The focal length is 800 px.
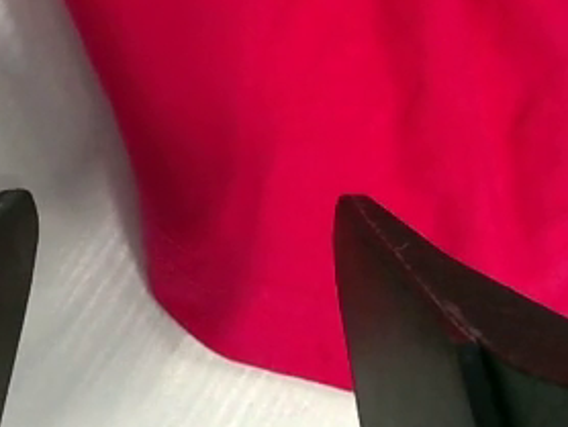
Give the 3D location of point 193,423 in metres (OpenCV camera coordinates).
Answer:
(-0.022, 0.051, 0.199)

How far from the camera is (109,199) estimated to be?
15.9 centimetres

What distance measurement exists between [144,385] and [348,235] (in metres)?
0.070

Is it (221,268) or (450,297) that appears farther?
(221,268)

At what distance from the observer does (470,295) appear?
0.098 m

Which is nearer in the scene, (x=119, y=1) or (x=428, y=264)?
(x=428, y=264)

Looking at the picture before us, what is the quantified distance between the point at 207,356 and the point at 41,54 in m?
0.088

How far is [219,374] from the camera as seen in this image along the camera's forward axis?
19.9 cm

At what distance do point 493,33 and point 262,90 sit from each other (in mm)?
75

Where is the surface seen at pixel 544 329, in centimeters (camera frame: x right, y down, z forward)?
(2.7, 1.2, 8.8)

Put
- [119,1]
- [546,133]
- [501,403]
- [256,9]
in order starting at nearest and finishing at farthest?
[501,403] → [119,1] → [256,9] → [546,133]

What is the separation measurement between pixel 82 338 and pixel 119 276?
0.048 ft

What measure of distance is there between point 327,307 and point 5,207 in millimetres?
100

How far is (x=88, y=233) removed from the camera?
15.9 centimetres

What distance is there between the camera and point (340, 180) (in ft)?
0.655

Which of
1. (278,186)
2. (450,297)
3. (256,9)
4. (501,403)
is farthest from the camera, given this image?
(278,186)

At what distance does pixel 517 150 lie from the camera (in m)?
0.236

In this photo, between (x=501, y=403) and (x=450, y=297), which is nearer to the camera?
(x=501, y=403)

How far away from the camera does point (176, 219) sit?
170 mm

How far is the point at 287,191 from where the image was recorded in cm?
18.9

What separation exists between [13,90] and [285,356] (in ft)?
0.341

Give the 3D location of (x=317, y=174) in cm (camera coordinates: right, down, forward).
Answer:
(0.8, -1.0, 19.3)

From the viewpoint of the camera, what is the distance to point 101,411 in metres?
0.178
